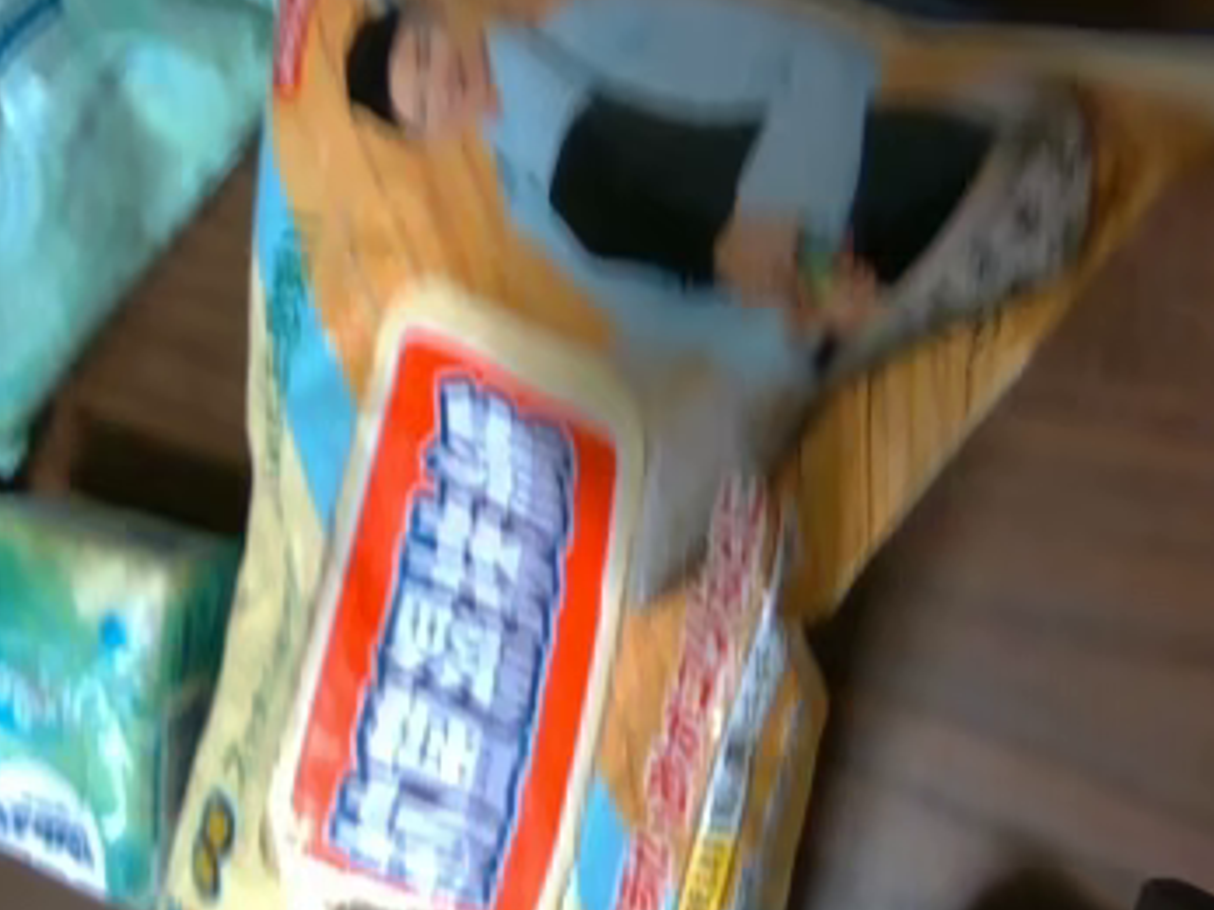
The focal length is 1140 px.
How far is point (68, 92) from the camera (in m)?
0.180
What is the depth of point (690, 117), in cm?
12.4
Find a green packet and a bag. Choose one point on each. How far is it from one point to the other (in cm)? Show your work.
Green packet: at (103, 582), depth ~ 20.6 cm
Bag: at (694, 222), depth ~ 12.3 cm
Gap across the image ~ 10.1 cm
Depth gap = 20.6 - 12.3 = 8.3 cm
Total distance = sqrt(gap across the image**2 + depth gap**2) = sqrt(10.1**2 + 8.3**2) = 13.1 cm
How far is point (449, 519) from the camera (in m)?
0.159
